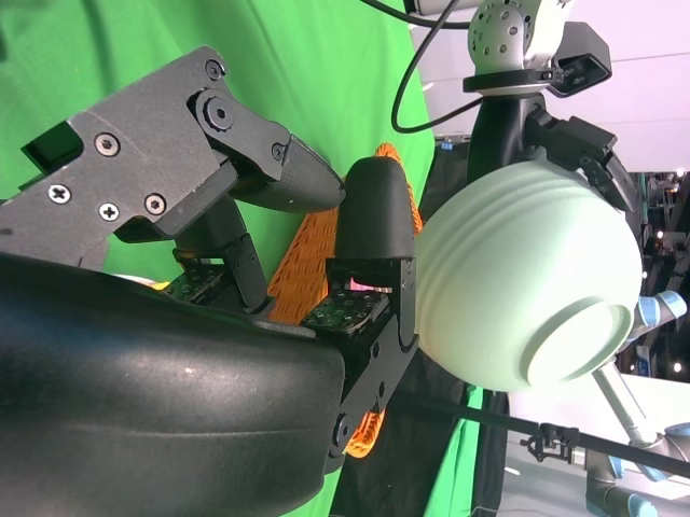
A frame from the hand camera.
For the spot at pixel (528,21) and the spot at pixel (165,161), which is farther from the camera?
The spot at pixel (528,21)
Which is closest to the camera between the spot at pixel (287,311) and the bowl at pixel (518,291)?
The bowl at pixel (518,291)
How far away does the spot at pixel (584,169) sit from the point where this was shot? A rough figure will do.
32 cm
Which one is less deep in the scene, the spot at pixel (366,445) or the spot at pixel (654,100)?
The spot at pixel (366,445)
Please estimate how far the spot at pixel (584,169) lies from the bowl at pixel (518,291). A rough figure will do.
12 cm
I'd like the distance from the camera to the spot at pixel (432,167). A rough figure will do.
124 cm
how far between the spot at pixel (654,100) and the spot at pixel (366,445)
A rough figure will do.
258 cm
